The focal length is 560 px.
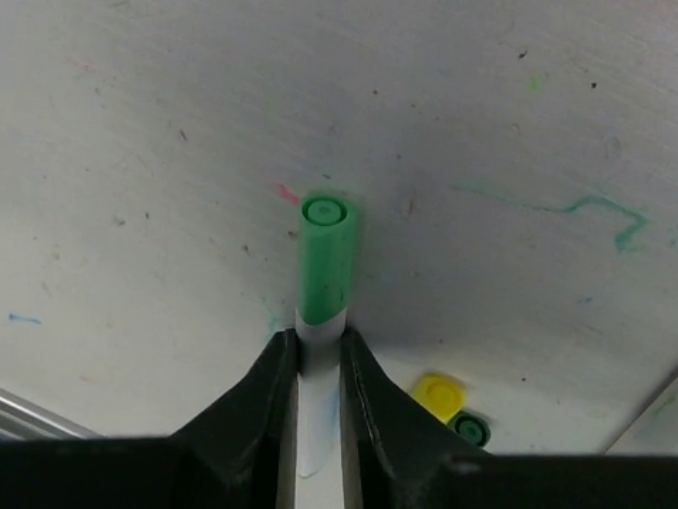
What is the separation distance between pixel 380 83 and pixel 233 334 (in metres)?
0.096

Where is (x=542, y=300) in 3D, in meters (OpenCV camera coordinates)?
(0.043, 0.010, 0.120)

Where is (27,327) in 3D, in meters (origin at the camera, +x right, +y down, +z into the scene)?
(-0.118, 0.028, 0.208)

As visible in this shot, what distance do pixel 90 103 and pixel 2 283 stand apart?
0.103m

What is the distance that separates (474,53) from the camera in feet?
0.288

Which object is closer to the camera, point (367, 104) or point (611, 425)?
point (367, 104)

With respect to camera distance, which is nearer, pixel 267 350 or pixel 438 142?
pixel 438 142

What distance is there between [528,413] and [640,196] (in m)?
0.074

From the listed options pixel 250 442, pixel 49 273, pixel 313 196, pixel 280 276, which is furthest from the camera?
pixel 49 273

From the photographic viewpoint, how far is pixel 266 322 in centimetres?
15.7

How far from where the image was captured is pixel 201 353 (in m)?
0.179

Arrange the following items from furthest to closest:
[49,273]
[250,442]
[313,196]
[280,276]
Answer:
[49,273] → [280,276] → [313,196] → [250,442]

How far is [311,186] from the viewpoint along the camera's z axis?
11.7 cm

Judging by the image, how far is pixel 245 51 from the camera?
0.326 feet

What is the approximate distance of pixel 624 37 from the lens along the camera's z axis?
8.0 centimetres

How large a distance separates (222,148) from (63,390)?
0.572ft

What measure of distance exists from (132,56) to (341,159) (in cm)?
4.6

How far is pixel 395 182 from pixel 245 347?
0.271ft

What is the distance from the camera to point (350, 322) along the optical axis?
145 millimetres

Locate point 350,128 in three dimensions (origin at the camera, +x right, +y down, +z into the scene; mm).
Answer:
(2, -24, 104)

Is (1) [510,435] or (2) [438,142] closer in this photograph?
(2) [438,142]

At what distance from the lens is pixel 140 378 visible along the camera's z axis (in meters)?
0.207

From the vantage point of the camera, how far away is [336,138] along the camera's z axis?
10.7 centimetres
